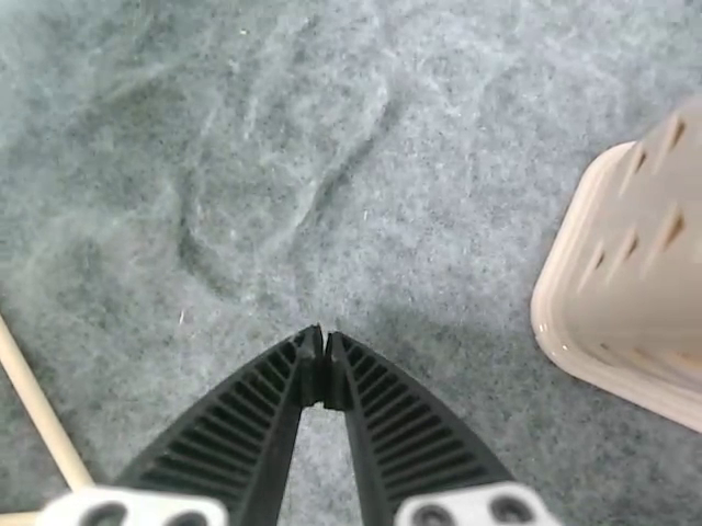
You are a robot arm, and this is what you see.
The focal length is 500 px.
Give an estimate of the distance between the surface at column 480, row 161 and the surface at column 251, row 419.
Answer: Measured point to point, the surface at column 480, row 161 and the surface at column 251, row 419 are 10.2 centimeters apart.
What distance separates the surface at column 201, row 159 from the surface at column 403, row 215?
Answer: The surface at column 403, row 215 lies at a distance from the surface at column 201, row 159 of about 6.6 centimeters.
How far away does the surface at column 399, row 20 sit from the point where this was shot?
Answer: The surface at column 399, row 20 has a depth from the camera of 16.0 centimeters.
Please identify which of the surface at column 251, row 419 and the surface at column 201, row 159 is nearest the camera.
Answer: Between the surface at column 251, row 419 and the surface at column 201, row 159, the one closer to the camera is the surface at column 251, row 419.
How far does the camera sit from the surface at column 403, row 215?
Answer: From where the picture was taken, the surface at column 403, row 215 is about 15.2 centimeters away.
